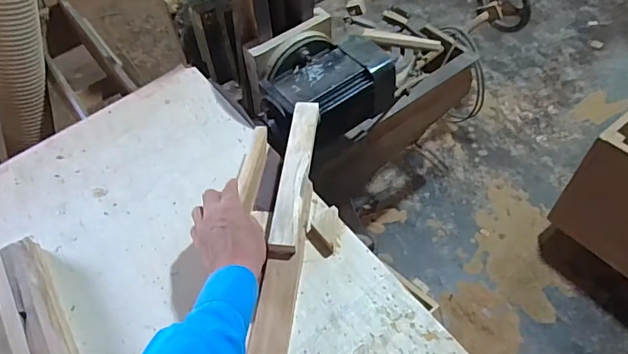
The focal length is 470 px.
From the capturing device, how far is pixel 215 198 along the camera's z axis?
24.92 inches

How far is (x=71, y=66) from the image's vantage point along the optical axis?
218.1 cm

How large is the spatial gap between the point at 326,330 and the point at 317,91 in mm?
496

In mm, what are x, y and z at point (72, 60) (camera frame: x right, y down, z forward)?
(-1131, -548, 2183)

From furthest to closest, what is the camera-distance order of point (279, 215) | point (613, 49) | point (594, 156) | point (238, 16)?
point (613, 49) > point (594, 156) > point (238, 16) > point (279, 215)

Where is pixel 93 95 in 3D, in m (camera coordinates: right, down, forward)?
(-0.547, -0.203, 1.154)

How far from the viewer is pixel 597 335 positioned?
1.480 m

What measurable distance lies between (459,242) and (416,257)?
6.20 inches

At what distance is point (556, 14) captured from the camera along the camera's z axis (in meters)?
2.278

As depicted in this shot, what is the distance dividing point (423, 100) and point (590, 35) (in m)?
1.332

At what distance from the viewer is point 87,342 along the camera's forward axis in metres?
0.624

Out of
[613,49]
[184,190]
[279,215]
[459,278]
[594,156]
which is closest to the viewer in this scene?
[279,215]

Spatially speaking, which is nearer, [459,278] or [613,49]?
[459,278]

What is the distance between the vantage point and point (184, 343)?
42.8cm

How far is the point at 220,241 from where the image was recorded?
580 millimetres

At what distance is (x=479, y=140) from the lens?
6.236ft

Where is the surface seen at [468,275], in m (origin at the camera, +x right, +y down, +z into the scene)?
(0.518, 0.330, 1.613)

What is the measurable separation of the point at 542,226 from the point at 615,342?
40.9cm

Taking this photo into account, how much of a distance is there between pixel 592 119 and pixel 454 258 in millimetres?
827

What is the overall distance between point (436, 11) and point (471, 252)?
4.241ft

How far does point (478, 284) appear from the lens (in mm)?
1592

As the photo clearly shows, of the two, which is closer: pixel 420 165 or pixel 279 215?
pixel 279 215
